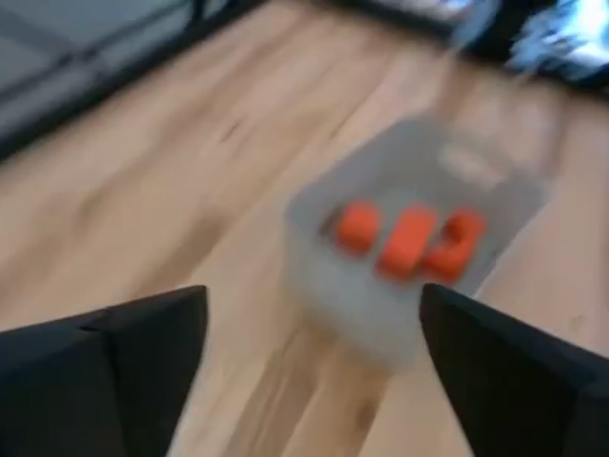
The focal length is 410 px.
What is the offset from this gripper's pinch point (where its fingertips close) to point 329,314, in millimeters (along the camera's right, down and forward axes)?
(16, 46, 208)

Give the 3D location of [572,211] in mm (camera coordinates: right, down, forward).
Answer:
(288, -18, 459)

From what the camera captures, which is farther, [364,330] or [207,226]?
[207,226]

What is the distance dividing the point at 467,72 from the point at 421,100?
0.122 m

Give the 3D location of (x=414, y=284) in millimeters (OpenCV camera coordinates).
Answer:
(93, 48, 355)

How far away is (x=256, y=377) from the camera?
29.2 cm

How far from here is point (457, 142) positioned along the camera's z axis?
1.230ft

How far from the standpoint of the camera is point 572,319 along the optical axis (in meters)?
0.369

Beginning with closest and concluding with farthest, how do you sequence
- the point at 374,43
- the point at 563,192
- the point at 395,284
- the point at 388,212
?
the point at 395,284, the point at 388,212, the point at 563,192, the point at 374,43

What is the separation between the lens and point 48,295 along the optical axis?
0.304 m

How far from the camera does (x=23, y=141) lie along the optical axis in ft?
1.267

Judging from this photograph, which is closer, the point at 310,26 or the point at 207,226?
the point at 207,226

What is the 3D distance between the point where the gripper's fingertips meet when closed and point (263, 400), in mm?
202

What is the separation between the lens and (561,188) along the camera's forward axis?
48.2 cm

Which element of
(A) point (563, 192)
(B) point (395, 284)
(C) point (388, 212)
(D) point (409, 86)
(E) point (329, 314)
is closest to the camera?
(E) point (329, 314)

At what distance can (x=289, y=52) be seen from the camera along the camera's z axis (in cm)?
58.8

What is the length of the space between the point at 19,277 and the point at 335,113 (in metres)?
0.377

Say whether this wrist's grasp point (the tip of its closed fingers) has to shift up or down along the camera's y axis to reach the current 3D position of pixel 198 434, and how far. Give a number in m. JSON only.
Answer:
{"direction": "down", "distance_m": 0.115}

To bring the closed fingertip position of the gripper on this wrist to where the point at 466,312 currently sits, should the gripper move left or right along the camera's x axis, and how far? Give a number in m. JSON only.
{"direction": "right", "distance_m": 0.031}

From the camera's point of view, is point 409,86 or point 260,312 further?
point 409,86

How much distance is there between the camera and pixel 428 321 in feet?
0.340

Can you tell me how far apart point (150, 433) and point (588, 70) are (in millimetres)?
742

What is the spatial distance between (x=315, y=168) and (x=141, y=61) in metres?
0.259

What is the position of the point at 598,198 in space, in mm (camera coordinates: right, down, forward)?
(328, -33, 480)

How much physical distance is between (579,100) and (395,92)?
27.9 centimetres

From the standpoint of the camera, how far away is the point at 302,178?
0.429 m

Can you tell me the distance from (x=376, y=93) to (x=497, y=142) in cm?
16.4
